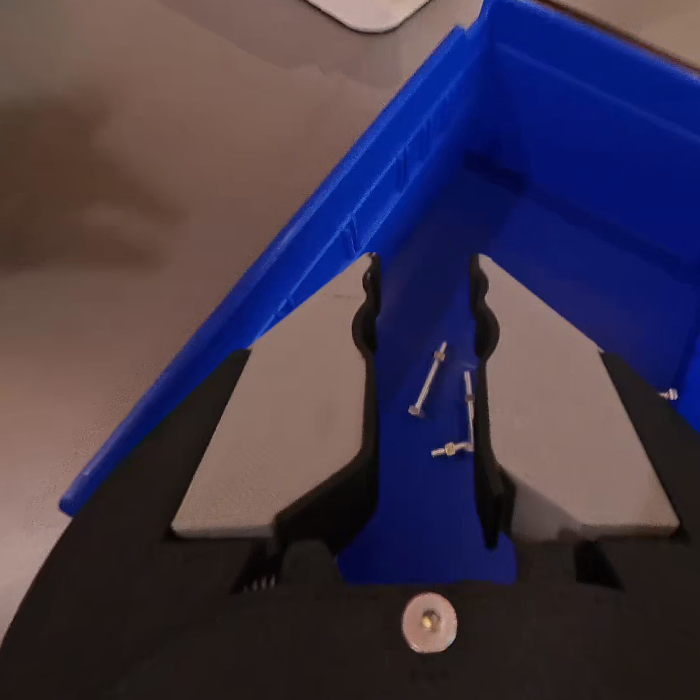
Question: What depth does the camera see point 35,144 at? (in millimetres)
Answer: around 325mm

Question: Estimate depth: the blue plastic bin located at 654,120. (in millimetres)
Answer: around 206mm

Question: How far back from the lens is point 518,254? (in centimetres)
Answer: around 27.2cm

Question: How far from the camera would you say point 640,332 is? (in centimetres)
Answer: around 25.1cm

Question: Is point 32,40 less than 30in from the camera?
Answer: yes

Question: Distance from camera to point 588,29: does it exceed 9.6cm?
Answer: yes

